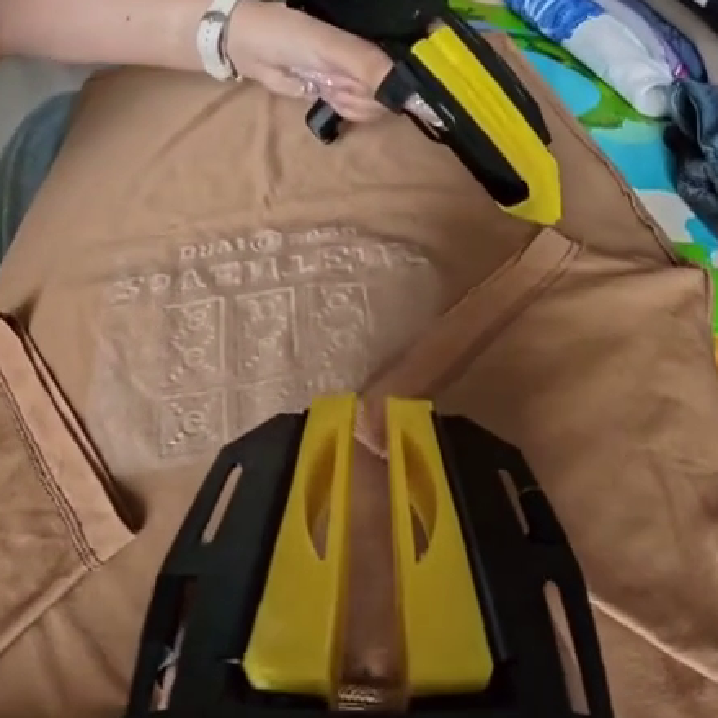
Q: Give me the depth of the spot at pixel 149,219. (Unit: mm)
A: 355
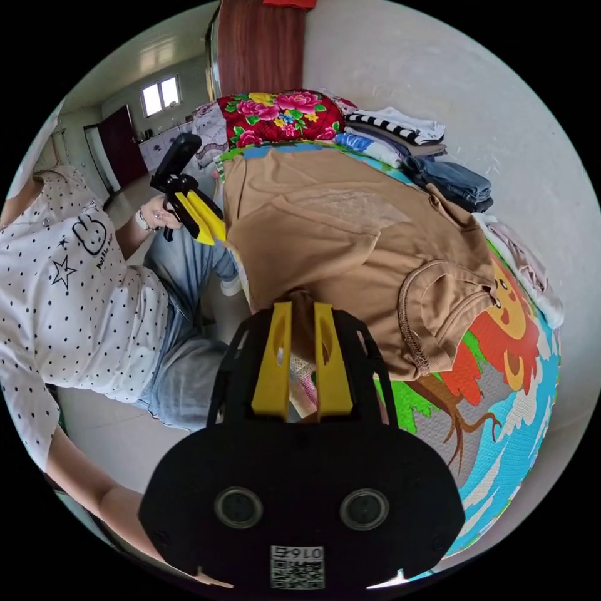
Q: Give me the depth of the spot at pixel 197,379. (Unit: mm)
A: 321
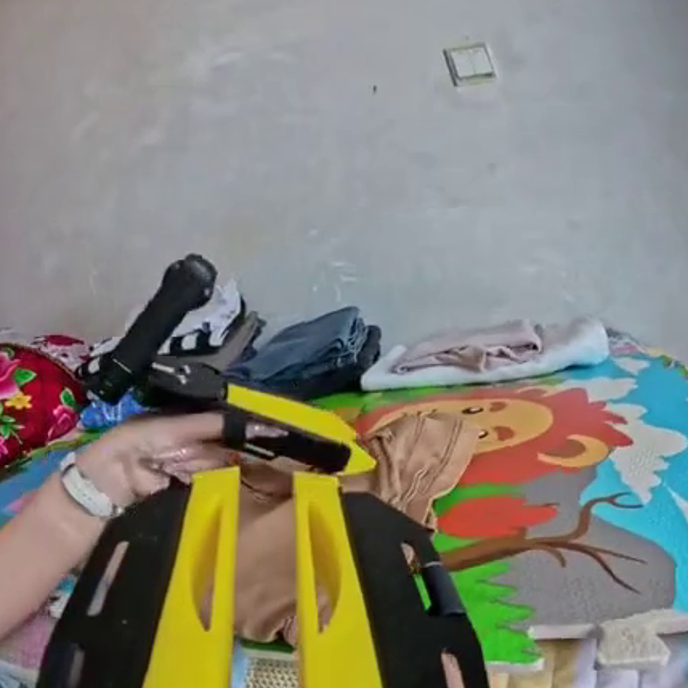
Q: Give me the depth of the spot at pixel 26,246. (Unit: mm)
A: 1433
